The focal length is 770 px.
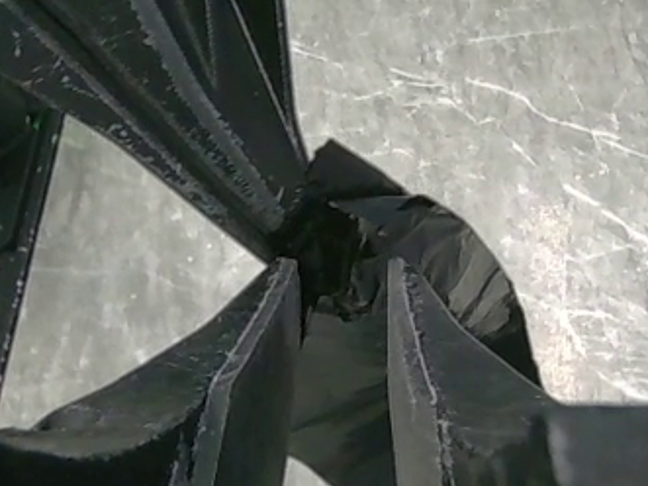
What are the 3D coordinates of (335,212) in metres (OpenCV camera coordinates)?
(0.002, -0.006, 0.152)

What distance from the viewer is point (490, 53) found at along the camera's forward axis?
53.5cm

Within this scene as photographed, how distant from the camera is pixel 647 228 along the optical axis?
18.35 inches

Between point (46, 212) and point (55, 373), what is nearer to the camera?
point (55, 373)

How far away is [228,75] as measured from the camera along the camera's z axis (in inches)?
5.55

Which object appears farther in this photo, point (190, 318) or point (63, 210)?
point (63, 210)

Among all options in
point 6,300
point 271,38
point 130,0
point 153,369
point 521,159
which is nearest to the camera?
point 153,369

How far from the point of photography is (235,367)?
0.095 m

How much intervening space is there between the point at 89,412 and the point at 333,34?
51.9cm

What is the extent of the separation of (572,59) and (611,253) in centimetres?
14.4

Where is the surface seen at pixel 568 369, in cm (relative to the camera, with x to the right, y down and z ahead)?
(14.3, 7.3, 44.7)

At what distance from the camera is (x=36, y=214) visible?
1.845 feet

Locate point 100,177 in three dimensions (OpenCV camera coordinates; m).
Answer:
(-0.161, -0.048, 0.565)

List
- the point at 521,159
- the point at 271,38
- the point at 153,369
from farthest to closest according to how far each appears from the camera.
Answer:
1. the point at 521,159
2. the point at 271,38
3. the point at 153,369

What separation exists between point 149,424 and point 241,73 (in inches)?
3.44

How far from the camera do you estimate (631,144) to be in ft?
1.602

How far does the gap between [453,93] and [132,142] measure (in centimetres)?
42.4

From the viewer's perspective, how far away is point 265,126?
0.146m

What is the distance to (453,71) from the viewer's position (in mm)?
536

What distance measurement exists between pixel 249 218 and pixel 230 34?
37 millimetres

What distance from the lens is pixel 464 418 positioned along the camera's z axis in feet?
0.250

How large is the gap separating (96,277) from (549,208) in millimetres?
305

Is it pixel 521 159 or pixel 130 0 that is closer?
pixel 130 0
